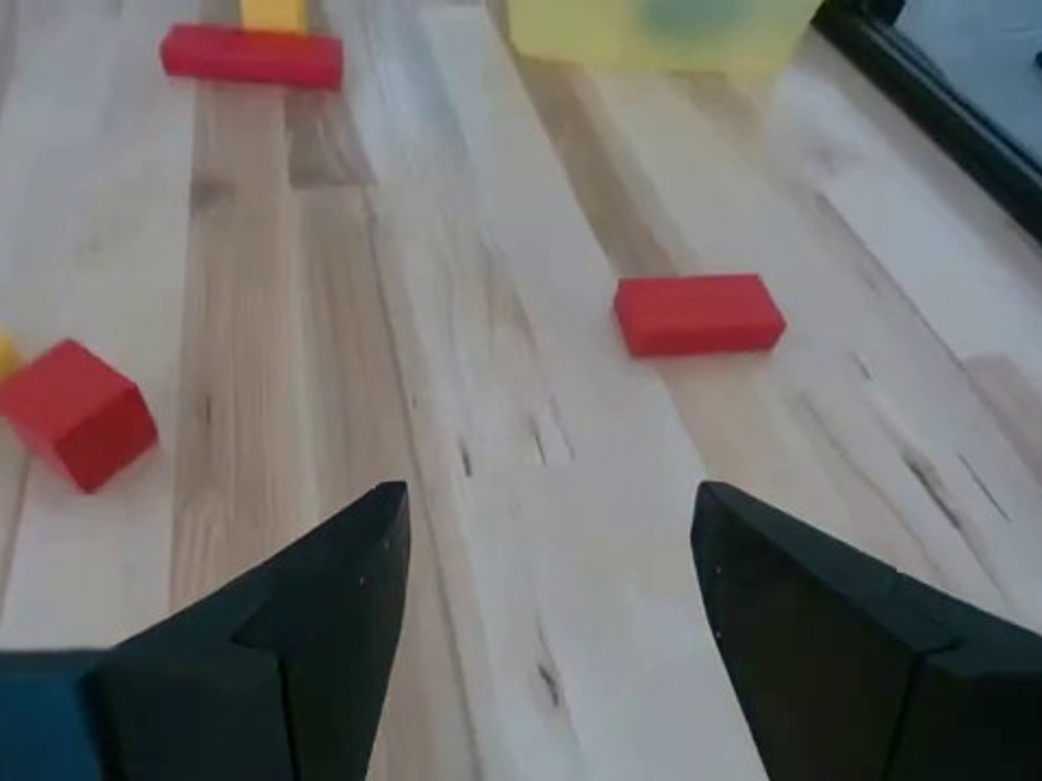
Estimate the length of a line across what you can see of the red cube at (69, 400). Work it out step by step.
True size ≈ 4.1 cm
Edges: (35, 359), (125, 468)
Size in the image = √((125 − 35)² + (468 − 359)²) = 141 px
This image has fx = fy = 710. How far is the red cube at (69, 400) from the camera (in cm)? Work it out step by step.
Depth = focal length × true size / size in the image = 710 × 4.1 / 141 = 20.6 cm
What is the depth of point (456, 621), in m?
0.21
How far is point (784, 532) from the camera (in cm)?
8.7
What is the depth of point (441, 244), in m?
0.31
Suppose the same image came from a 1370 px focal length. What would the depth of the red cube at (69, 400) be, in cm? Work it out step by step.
Depth = focal length × true size / size in the image = 1370 × 4.1 / 141 = 39.8 cm
